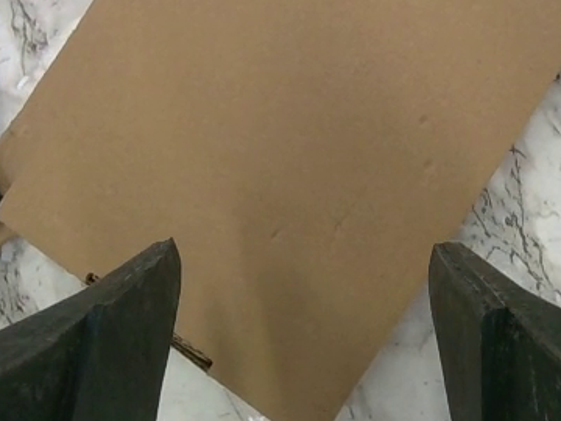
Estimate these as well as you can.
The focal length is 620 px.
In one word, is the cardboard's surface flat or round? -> Flat
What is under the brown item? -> A white, grey-veined marble-look surface
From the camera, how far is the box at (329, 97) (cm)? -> 19.4 cm
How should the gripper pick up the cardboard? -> Grip it gently by an edge so that it doesn't bend or crush.
